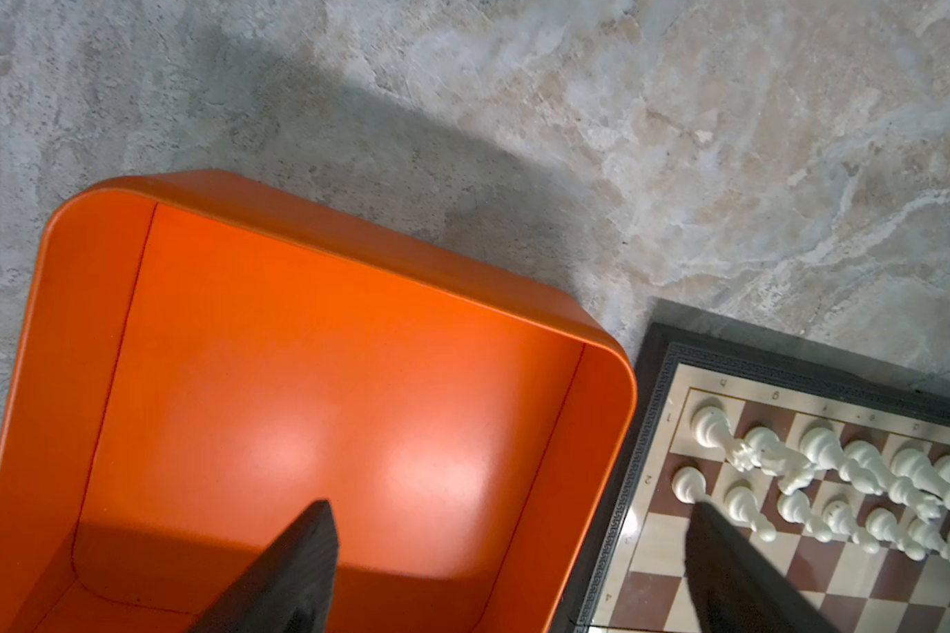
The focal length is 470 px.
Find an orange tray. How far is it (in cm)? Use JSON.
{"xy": [264, 355], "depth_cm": 19.3}
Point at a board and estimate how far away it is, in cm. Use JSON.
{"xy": [908, 609], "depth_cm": 27.6}
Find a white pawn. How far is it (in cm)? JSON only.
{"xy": [839, 516], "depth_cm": 24.3}
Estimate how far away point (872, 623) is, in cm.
27.2
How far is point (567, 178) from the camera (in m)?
0.205
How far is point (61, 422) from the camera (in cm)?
15.6
